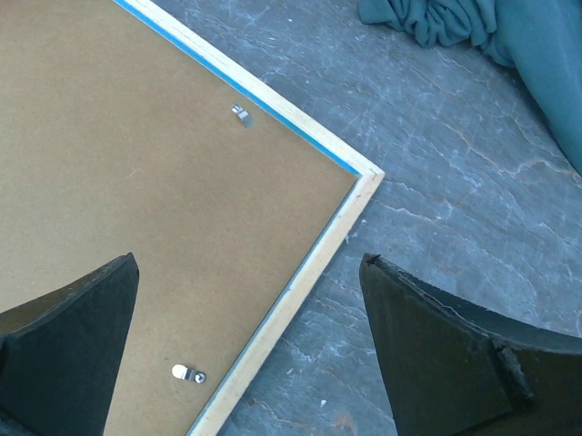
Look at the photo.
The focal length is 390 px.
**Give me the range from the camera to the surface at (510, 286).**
Approximately 35.0 centimeters.

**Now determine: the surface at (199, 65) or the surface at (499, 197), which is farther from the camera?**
The surface at (499, 197).

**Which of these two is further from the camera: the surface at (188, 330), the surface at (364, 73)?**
The surface at (364, 73).

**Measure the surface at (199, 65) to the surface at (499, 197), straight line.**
Approximately 28.5 centimeters.

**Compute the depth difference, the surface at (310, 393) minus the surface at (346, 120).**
Approximately -6.1 centimeters.

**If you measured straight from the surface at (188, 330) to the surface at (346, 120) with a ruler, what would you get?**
Approximately 21.7 centimeters.

